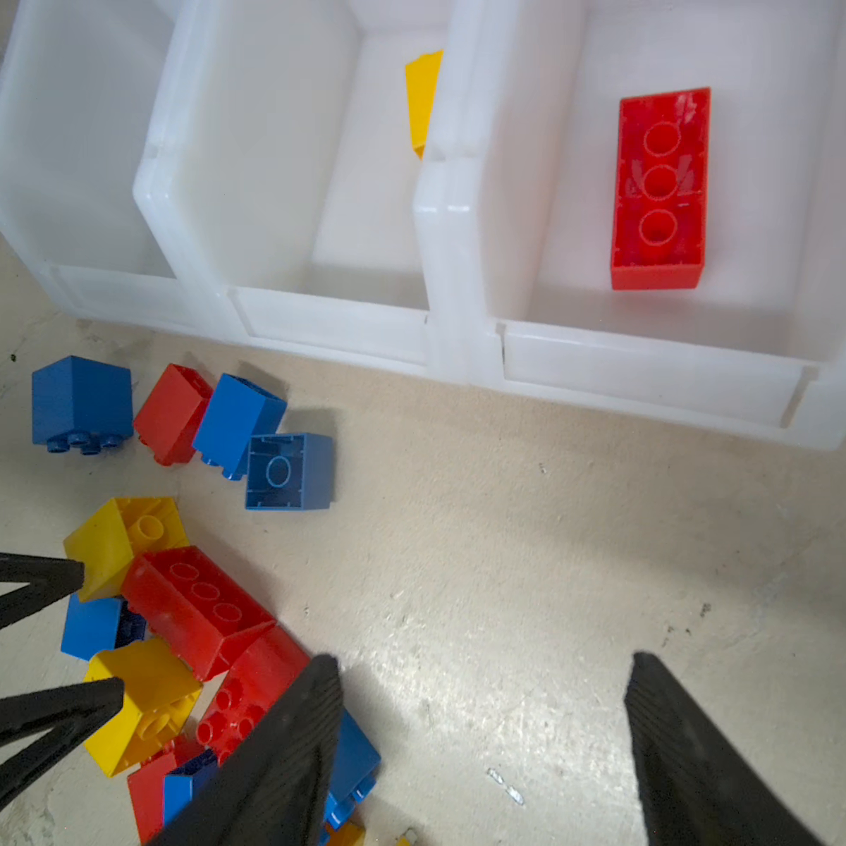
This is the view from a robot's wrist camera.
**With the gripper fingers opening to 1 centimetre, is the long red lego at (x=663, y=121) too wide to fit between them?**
yes

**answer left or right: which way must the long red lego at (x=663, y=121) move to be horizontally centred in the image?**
left

